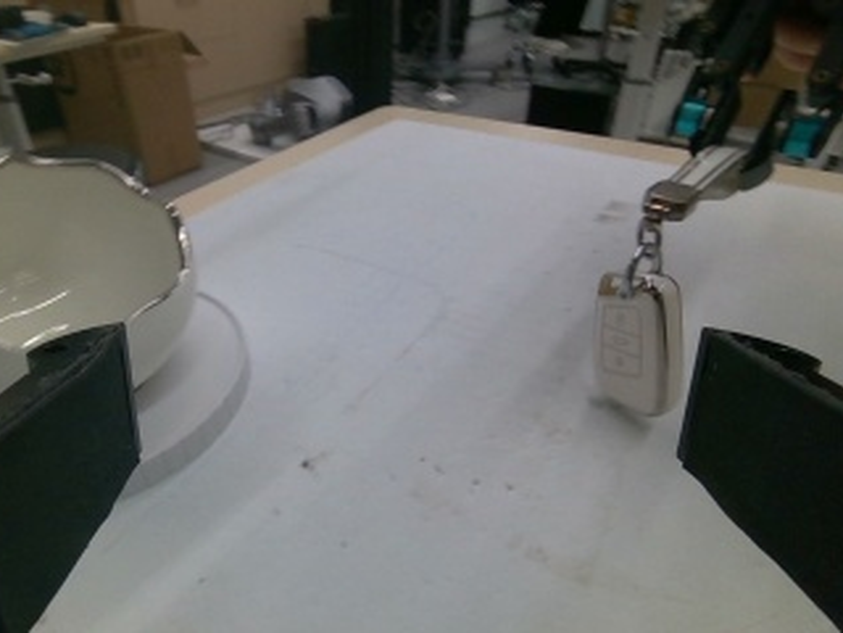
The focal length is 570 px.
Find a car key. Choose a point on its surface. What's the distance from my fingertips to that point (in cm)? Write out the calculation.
Where the fingertips would meet: pixel (399, 354), depth ≈ 11.4 cm
Car key: pixel (638, 333), depth ≈ 24.9 cm
Ahead = object depth - fingertip depth = 24.9 - 11.4 = 13.5 cm
Right of the fingertips ≈ 11.6 cm
Down from the fingertips ≈ 0.0 cm
Distance = √(ahead² + right² + down²) = √(13.5² + 11.6² + 0.0²) = 17.8 cm
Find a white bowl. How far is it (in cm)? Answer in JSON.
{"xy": [14, 249], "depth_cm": 28.2}
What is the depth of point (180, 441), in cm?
25.3
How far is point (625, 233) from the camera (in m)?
0.437
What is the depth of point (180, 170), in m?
2.298
